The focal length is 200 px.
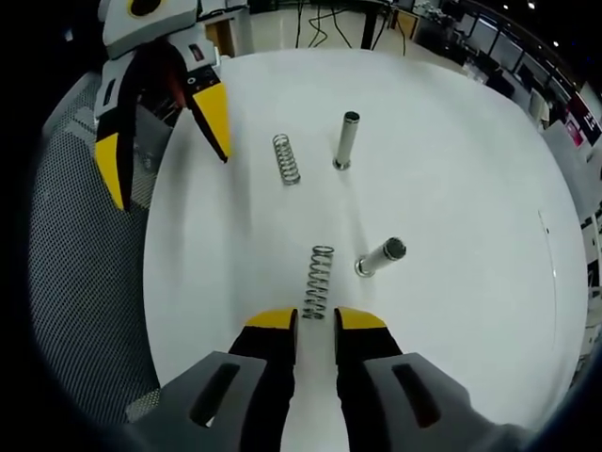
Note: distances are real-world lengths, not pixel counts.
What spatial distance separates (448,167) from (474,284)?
0.14 meters

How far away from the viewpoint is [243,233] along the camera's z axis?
154 millimetres

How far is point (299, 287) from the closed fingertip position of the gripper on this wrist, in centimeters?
2.3

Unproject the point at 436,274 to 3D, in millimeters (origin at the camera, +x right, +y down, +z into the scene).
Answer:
(109, 43, 141)

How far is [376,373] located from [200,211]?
17.4 centimetres

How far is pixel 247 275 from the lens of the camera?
0.14 m

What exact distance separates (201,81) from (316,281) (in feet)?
0.53

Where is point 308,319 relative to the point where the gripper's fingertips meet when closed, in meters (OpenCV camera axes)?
(-0.004, 0.005, 0.004)

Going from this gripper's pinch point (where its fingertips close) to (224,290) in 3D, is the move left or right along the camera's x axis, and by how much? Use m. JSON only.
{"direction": "left", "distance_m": 0.068}

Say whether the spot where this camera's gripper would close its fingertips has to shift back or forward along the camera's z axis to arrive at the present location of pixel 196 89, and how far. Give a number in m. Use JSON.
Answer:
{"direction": "back", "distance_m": 0.036}

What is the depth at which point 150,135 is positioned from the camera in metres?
0.18

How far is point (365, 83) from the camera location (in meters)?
0.25

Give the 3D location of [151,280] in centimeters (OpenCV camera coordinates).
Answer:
(-14.3, 5.1, 13.6)

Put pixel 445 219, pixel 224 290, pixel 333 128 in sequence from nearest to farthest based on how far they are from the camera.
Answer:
pixel 224 290
pixel 445 219
pixel 333 128

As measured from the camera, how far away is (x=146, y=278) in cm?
13.6

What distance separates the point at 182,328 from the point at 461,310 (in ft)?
0.78

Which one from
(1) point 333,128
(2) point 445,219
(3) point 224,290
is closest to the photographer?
(3) point 224,290

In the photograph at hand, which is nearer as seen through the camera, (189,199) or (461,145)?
(189,199)

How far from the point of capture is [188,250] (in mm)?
147

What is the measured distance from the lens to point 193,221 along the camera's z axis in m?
0.16

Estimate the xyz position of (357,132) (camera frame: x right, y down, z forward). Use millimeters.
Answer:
(54, -100, 198)

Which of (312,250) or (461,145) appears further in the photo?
(461,145)

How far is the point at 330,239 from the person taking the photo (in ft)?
0.50

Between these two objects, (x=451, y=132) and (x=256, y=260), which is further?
(x=451, y=132)

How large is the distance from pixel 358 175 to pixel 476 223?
14.3 centimetres

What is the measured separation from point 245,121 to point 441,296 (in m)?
0.27

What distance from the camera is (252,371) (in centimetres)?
5.4
